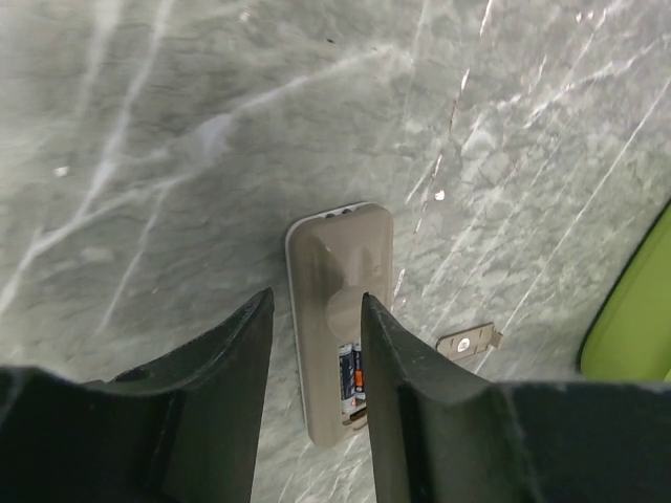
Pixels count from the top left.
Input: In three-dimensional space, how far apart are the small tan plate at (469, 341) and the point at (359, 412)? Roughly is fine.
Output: My estimate is 11 cm.
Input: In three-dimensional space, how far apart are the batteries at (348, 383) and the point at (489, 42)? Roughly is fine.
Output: My estimate is 18 cm.
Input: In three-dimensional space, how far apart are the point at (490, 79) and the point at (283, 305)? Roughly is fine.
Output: My estimate is 15 cm.
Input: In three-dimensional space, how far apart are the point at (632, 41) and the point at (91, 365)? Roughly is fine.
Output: My estimate is 34 cm.
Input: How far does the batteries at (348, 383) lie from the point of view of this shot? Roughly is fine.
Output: Close to 20 cm.
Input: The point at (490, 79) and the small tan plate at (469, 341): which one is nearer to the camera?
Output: the point at (490, 79)
